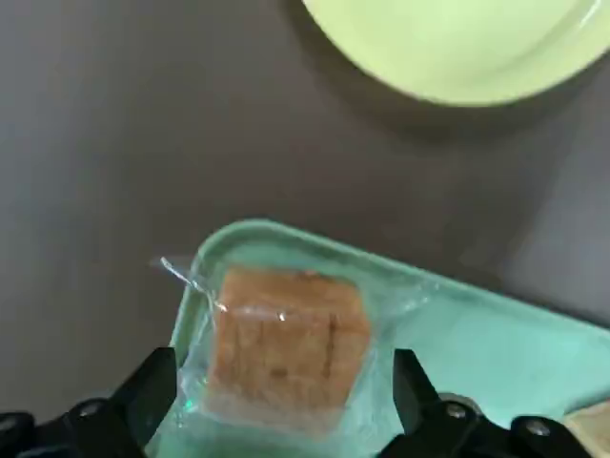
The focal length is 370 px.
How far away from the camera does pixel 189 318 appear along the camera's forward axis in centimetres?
20.3

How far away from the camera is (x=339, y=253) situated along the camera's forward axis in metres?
0.200

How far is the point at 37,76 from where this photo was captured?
0.174 meters

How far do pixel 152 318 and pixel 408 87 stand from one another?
181 mm

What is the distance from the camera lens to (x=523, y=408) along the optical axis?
24.2 centimetres

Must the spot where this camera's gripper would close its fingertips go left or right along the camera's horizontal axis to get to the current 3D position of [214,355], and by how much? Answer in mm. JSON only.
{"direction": "left", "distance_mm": 33}

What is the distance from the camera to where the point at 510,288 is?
21.9 centimetres

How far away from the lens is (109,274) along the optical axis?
7.89 inches

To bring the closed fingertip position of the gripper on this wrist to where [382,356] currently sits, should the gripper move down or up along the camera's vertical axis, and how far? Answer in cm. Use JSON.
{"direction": "down", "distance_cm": 2.3}

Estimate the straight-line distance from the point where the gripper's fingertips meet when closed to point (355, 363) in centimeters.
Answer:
3.4

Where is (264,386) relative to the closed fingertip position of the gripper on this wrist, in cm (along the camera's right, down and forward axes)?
(-1.1, 1.9, 1.3)

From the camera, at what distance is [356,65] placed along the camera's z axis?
0.183 m

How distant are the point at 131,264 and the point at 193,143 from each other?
7.4 centimetres

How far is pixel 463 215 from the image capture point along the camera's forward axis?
0.206m

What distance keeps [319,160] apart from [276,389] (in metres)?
0.114

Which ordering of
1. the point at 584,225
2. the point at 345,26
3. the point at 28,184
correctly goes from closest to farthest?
the point at 345,26, the point at 28,184, the point at 584,225

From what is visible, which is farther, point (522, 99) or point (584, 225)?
point (584, 225)

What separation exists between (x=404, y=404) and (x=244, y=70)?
161 mm

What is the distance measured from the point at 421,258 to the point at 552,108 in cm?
10.4

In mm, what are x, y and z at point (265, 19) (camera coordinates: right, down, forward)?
(-20, -102, 175)

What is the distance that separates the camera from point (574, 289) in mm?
222

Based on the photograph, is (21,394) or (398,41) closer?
(398,41)

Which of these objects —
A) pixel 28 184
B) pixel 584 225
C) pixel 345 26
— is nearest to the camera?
pixel 345 26

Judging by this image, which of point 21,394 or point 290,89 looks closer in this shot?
point 290,89

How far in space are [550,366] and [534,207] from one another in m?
0.107

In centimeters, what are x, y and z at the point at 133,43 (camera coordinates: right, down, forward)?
(-8.2, -9.0, 17.4)

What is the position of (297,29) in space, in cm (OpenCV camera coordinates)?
(-0.4, -9.9, 17.7)
